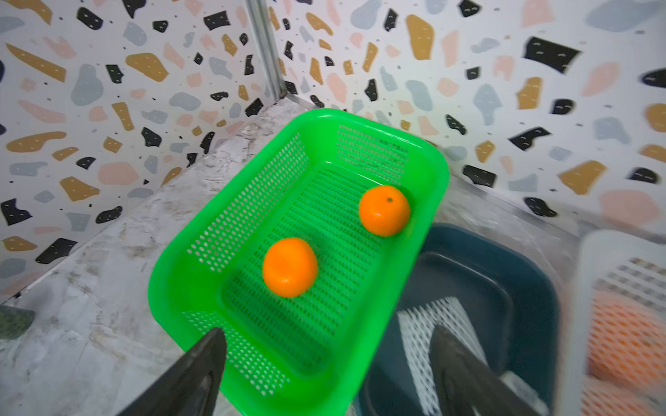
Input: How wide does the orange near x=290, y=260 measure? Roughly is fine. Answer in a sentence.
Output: My estimate is 0.07 m.
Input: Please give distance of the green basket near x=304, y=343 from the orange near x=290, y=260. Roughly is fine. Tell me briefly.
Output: Best guess: 0.10 m.
